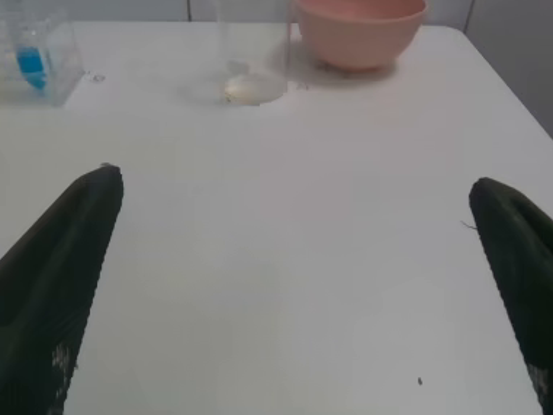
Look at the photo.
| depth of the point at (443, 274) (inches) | 13 |
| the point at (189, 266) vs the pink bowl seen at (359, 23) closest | point at (189, 266) |
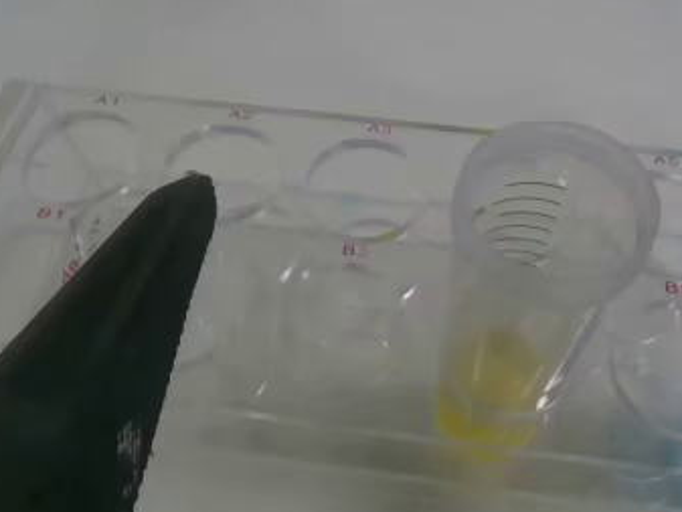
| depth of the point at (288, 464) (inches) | 8 |
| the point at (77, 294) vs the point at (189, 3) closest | point at (77, 294) |
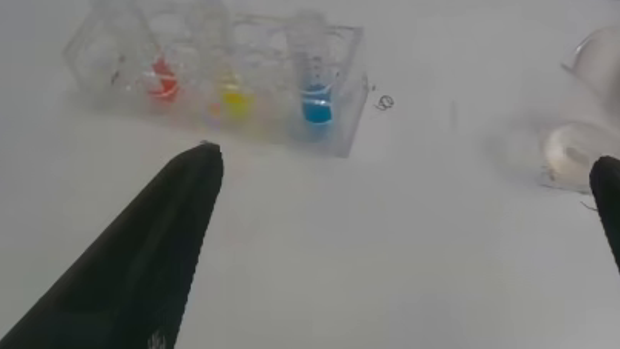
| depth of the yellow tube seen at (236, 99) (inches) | 17 |
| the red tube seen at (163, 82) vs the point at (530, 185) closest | point at (530, 185) |
